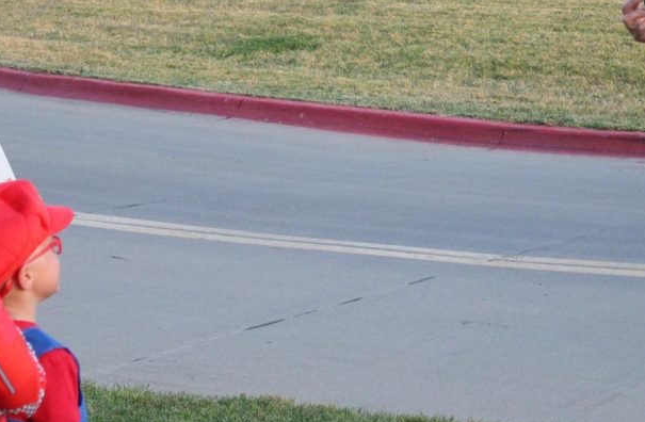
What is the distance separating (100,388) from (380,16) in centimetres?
1283

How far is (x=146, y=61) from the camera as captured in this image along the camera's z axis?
54.4 ft

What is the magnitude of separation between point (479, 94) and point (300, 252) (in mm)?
5823

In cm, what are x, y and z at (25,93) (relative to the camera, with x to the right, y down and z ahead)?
(-305, -121, 1558)

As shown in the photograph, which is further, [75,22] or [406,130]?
[75,22]

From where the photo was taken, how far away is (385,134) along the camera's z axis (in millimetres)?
12970

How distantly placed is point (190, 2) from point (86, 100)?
5.69m

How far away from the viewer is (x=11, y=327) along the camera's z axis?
3015mm

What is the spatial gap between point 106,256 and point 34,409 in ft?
18.6

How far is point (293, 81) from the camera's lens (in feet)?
49.5

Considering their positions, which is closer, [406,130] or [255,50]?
[406,130]

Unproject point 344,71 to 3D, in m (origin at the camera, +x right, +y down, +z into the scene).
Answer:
(0.23, -1.46, 15.84)

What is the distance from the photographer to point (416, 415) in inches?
226

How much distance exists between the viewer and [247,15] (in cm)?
1920

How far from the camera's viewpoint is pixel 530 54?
618 inches

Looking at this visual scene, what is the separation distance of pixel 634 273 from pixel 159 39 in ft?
35.3

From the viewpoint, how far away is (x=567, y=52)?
15662mm

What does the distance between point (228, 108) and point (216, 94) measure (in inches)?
12.6

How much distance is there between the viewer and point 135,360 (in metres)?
6.67

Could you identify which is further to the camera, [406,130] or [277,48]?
[277,48]

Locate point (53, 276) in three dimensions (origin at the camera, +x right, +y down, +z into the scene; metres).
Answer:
(-0.60, 0.15, 3.40)
